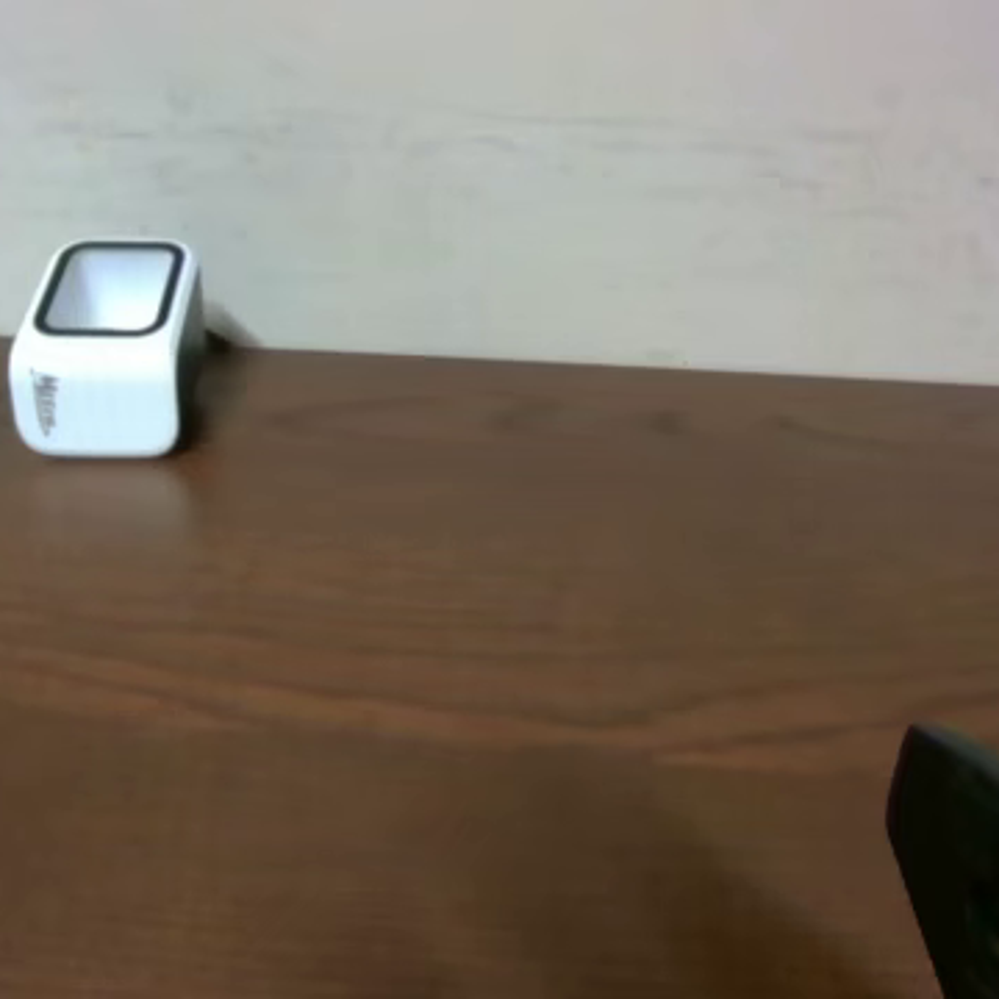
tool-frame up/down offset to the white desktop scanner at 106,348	Down by 5.2 cm.
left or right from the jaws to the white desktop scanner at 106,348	Left.
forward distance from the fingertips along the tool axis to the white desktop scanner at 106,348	38.0 cm.
